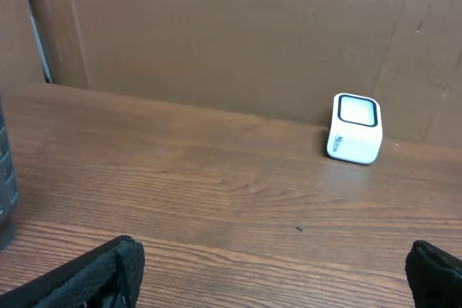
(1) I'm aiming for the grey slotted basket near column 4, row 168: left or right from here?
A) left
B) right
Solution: A
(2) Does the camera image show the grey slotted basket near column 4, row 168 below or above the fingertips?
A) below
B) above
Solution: B
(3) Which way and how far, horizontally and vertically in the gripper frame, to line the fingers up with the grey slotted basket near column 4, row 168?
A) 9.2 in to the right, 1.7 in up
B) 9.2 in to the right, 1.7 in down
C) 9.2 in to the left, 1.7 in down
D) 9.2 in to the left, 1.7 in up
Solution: C
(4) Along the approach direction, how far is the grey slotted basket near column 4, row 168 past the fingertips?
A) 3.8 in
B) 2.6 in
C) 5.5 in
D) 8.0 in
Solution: C
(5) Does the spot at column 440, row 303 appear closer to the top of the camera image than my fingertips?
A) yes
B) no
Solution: B
